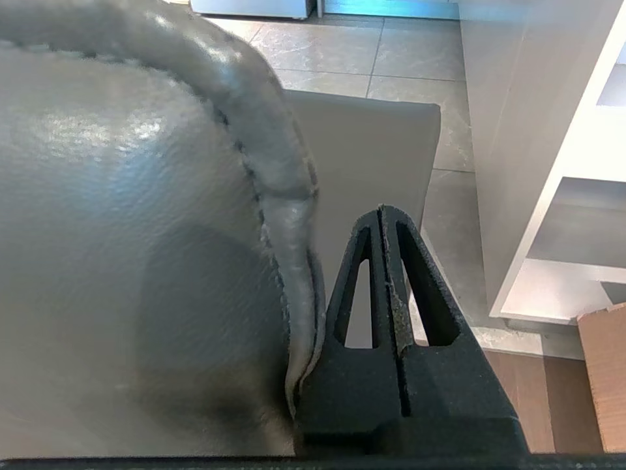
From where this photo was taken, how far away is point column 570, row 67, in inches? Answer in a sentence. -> The distance between the lens and point column 570, row 67 is 21.0 inches.
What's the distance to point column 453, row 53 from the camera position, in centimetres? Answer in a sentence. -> The estimated depth of point column 453, row 53 from the camera is 181.7 centimetres.
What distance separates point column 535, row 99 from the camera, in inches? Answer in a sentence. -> Point column 535, row 99 is at a depth of 27.1 inches.
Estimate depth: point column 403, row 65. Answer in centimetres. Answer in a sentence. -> Point column 403, row 65 sits 178.2 centimetres from the camera.
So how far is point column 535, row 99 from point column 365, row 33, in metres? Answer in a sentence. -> In the real scene, point column 535, row 99 and point column 365, row 33 are separated by 1.544 metres, point to point.
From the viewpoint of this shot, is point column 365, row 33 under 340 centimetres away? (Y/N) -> Y
